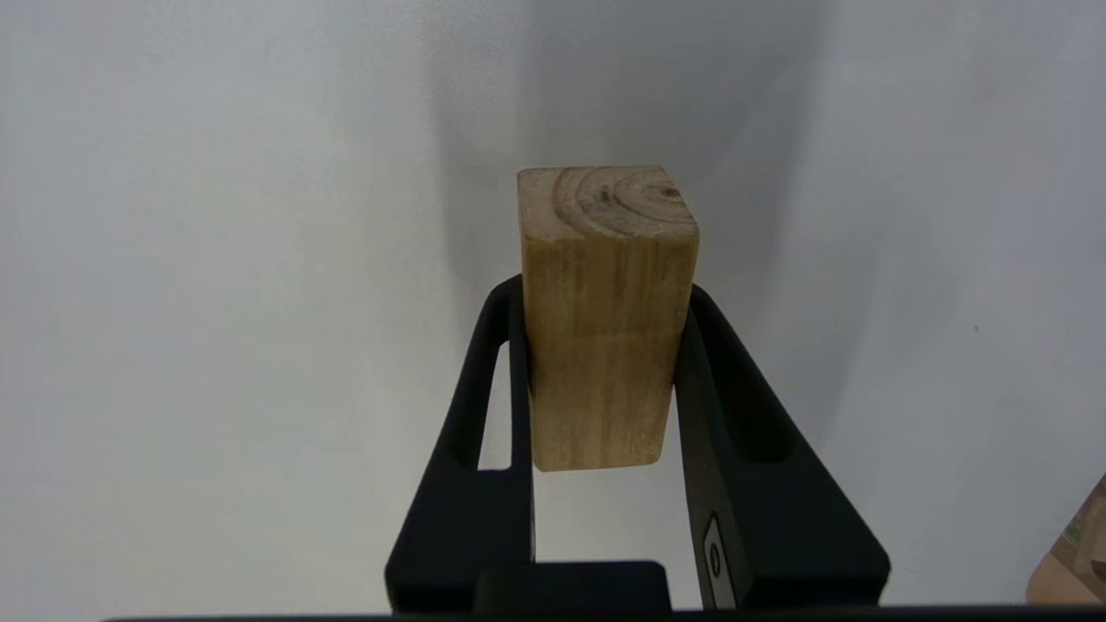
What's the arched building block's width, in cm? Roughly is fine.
3 cm
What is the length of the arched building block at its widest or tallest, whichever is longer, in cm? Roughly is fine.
6 cm
